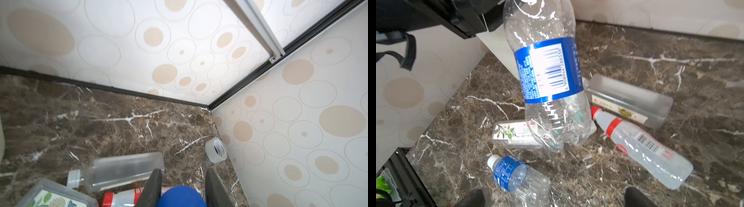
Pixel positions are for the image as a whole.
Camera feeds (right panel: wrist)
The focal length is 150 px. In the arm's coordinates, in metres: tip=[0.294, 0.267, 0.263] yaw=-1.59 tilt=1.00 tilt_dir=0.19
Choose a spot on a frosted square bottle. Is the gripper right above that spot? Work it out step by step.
Frosted square bottle: pixel (628, 100)
Where the gripper would land: (589, 196)
Gap right in the image ≈ 0.105 m
Gap up in the image ≈ 0.166 m
Image right, in the arm's axes = (cos(yaw), sin(yaw)) = (cos(-1.59), sin(-1.59)) = (-0.019, -1.000)
Image up, in the arm's axes = (-sin(yaw), cos(yaw)) = (1.000, -0.019)
Move = gap right * image right + gap up * image up = 0.105 * (-0.019, -1.000) + 0.166 * (1.000, -0.019) = (0.164, -0.108) m
New position = tip + move = (0.294, 0.267) + (0.164, -0.108) = (0.458, 0.159) m
Length of the move = sqrt(0.164^2 + (-0.108)^2) = 0.196 m
Lined up (within 0.02 m)? 0.196 >= 0.02, so no
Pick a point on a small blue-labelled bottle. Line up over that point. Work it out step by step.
Small blue-labelled bottle: pixel (517, 180)
Where the gripper would land: (589, 196)
Gap right in the image ≈ -0.137 m
Gap up in the image ≈ 0.029 m
Image right, in the arm's axes = (cos(yaw), sin(yaw)) = (cos(-1.59), sin(-1.59)) = (-0.019, -1.000)
Image up, in the arm's axes = (-sin(yaw), cos(yaw)) = (1.000, -0.019)
Move = gap right * image right + gap up * image up = -0.137 * (-0.019, -1.000) + 0.029 * (1.000, -0.019) = (0.032, 0.136) m
New position = tip + move = (0.294, 0.267) + (0.032, 0.136) = (0.326, 0.403) m
Length of the move = sqrt(0.032^2 + 0.136^2) = 0.140 m
Lined up before moving (within 0.02 m)? 0.140 >= 0.02, so no
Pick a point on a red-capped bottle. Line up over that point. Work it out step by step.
Red-capped bottle: pixel (641, 146)
Where the gripper would land: (589, 196)
Gap right in the image ≈ 0.108 m
Gap up in the image ≈ 0.076 m
Image right, in the arm's axes = (cos(yaw), sin(yaw)) = (cos(-1.59), sin(-1.59)) = (-0.019, -1.000)
Image up, in the arm's axes = (-sin(yaw), cos(yaw)) = (1.000, -0.019)
Move = gap right * image right + gap up * image up = 0.108 * (-0.019, -1.000) + 0.076 * (1.000, -0.019) = (0.074, -0.109) m
New position = tip + move = (0.294, 0.267) + (0.074, -0.109) = (0.368, 0.158) m
Length of the move = sqrt(0.074^2 + (-0.109)^2) = 0.132 m
Lined up before moving (within 0.02 m)? 0.132 >= 0.02, so no
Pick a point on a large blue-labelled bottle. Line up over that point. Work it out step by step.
Large blue-labelled bottle: pixel (549, 73)
Where the gripper would land: (589, 196)
Gap right in the image ≈ 0.004 m
Gap up in the image ≈ 0.077 m
Image right, in the arm's axes = (cos(yaw), sin(yaw)) = (cos(-1.59), sin(-1.59)) = (-0.019, -1.000)
Image up, in the arm's axes = (-sin(yaw), cos(yaw)) = (1.000, -0.019)
Move = gap right * image right + gap up * image up = 0.004 * (-0.019, -1.000) + 0.077 * (1.000, -0.019) = (0.077, -0.005) m
New position = tip + move = (0.294, 0.267) + (0.077, -0.005) = (0.371, 0.262) m
Length of the move = sqrt(0.077^2 + (-0.005)^2) = 0.077 m
Lined up before moving (within 0.02 m)? 0.077 >= 0.02, so no
